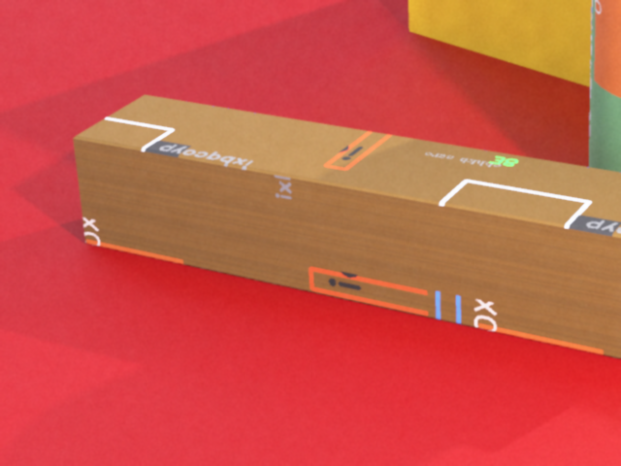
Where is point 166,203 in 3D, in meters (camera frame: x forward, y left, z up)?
(0.550, 0.046, 0.009)

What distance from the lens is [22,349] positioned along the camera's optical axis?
1.683ft

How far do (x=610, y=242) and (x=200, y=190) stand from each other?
13.6 centimetres

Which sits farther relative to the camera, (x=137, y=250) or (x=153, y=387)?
(x=137, y=250)

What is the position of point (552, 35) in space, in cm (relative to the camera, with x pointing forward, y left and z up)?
(68.8, -9.7, 7.9)

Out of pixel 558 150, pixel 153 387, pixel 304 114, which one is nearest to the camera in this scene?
pixel 153 387

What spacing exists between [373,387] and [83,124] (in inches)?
9.28

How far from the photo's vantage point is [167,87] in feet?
2.32

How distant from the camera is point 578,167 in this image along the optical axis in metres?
0.51

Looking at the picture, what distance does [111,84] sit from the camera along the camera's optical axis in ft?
2.34

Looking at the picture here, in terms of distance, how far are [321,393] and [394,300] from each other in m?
0.05

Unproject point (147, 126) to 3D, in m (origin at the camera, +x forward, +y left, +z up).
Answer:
(0.562, 0.053, 0.035)

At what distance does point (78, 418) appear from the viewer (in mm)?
475

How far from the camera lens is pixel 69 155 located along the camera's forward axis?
646mm

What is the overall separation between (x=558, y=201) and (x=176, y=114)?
0.14m

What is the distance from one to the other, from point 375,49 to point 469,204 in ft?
0.82

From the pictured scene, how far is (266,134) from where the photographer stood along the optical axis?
1.808ft

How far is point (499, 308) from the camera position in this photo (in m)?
0.50

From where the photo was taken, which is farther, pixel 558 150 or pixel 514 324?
pixel 558 150

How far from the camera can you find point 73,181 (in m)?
0.62

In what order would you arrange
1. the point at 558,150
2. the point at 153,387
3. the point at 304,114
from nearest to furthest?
1. the point at 153,387
2. the point at 558,150
3. the point at 304,114

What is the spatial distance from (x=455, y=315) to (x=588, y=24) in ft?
0.67
